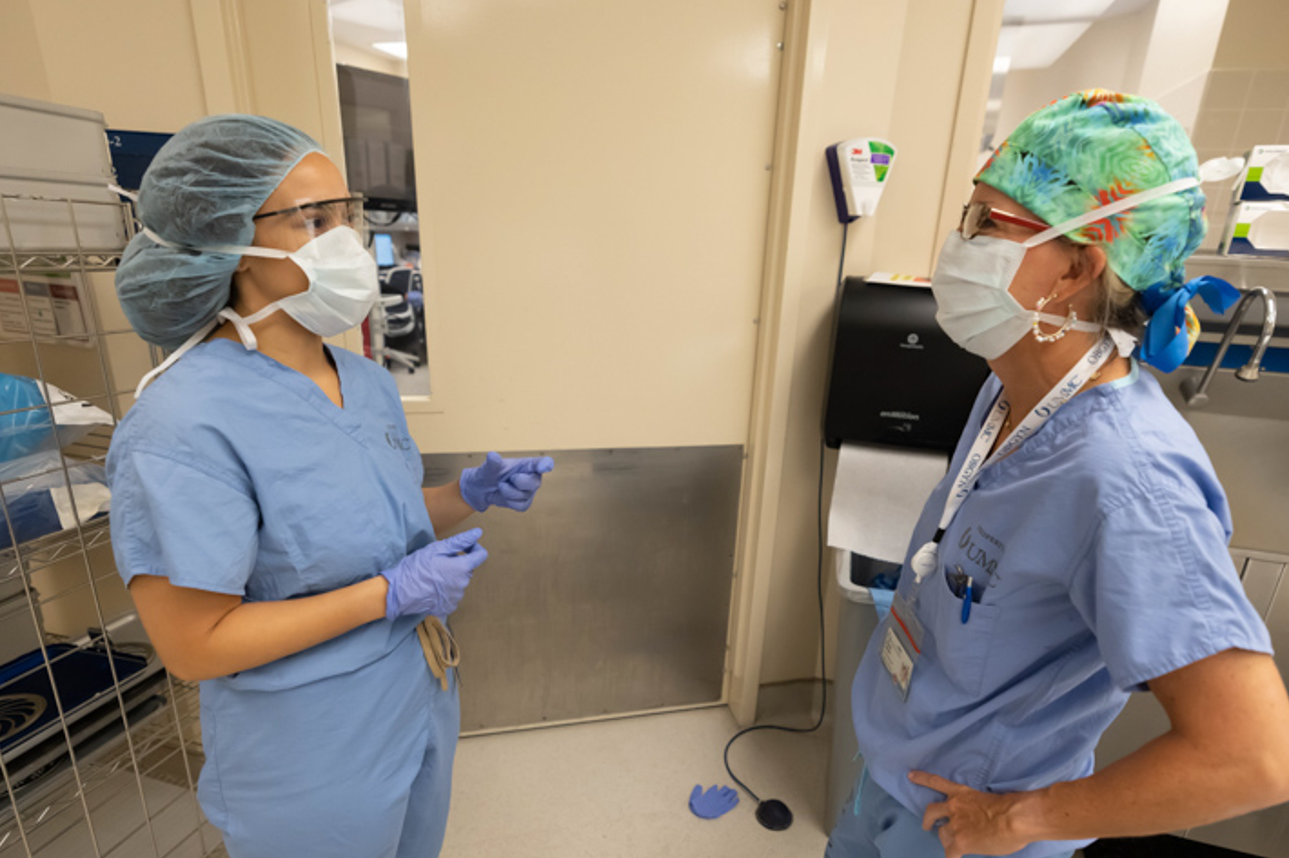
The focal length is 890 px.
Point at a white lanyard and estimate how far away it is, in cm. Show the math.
Location: (1010, 445)
Edge pixels: (912, 570), (1104, 336)
Size in pixels = sqrt((1104 - 912)^2 + (570 - 336)^2) = 303 px
Actual size: about 32.5 cm
Distance = focal length * actual size / size in pixels = 890 * 32.5 / 303 = 95.5 cm
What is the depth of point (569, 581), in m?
1.96
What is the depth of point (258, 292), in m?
1.03
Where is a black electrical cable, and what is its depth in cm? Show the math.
Location: (777, 809)
Edge pixels: (767, 826), (848, 222)
Size in pixels = sqrt((848 - 767)^2 + (826 - 222)^2) = 609 px
Actual size: about 125.2 cm
Distance = focal length * actual size / size in pixels = 890 * 125.2 / 609 = 183.0 cm
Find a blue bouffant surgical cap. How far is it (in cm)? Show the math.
Location: (200, 216)
Edge pixels: (140, 336), (256, 117)
Size in pixels = sqrt((256 - 140)^2 + (336 - 117)^2) = 248 px
Actual size: about 27.5 cm
Distance = focal length * actual size / size in pixels = 890 * 27.5 / 248 = 98.7 cm
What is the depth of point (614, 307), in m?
1.77
